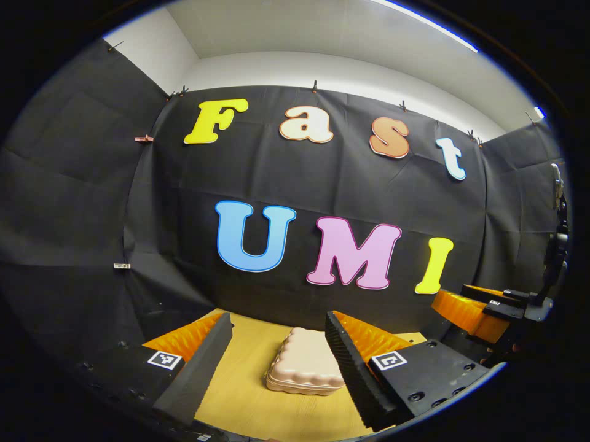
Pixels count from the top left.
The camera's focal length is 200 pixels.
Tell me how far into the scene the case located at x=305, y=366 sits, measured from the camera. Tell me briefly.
Its depth is about 41.3 cm.
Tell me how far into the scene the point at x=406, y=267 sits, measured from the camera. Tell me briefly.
Its depth is about 75.8 cm.
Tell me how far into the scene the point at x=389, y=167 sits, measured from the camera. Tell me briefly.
Its depth is about 81.3 cm.
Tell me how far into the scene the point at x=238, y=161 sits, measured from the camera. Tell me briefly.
Its depth is about 79.5 cm.
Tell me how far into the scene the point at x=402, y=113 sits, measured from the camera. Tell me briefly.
Its depth is about 84.5 cm.
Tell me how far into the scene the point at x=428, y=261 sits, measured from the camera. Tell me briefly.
Its depth is about 75.5 cm.
